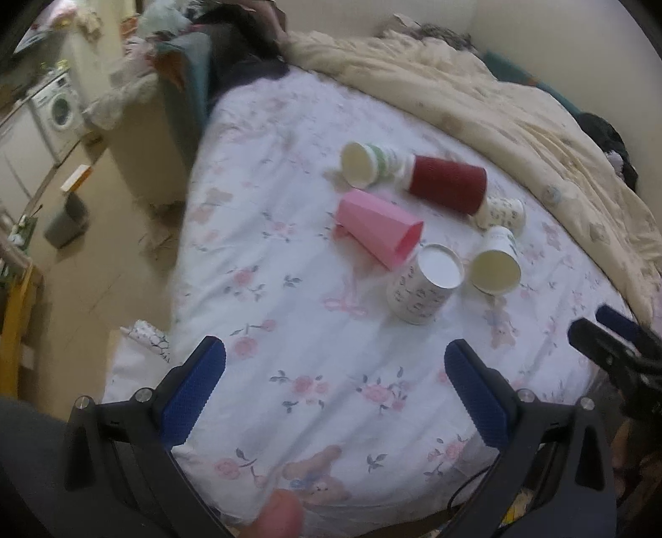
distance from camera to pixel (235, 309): 9.5in
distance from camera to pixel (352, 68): 23.2in
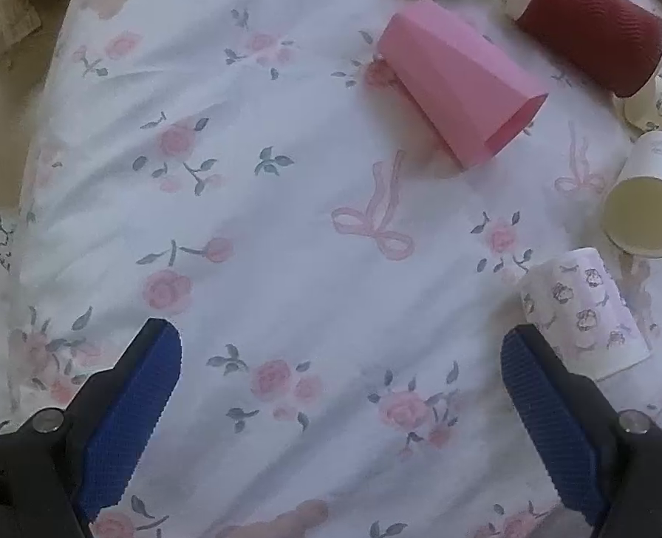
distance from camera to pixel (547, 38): 11.7in
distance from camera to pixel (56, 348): 6.7in
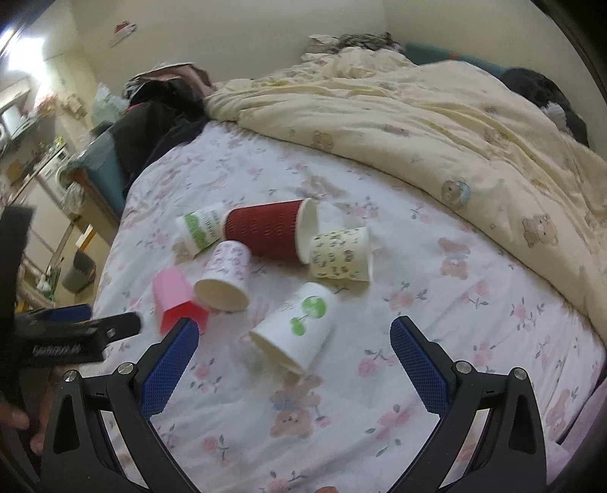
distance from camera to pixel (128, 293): 13.1in
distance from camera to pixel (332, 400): 8.1in
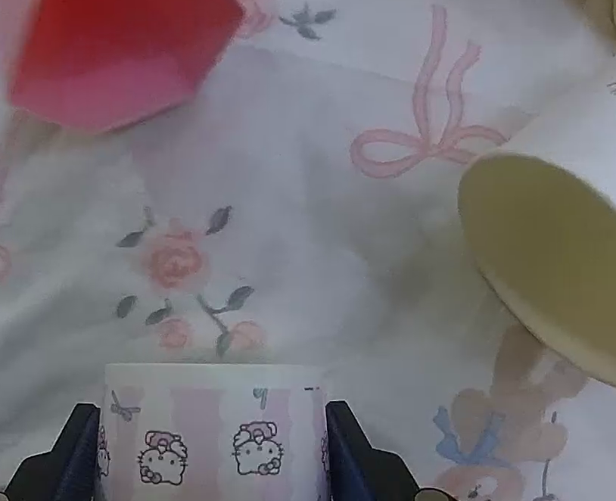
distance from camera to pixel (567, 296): 4.2in
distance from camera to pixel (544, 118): 3.8in
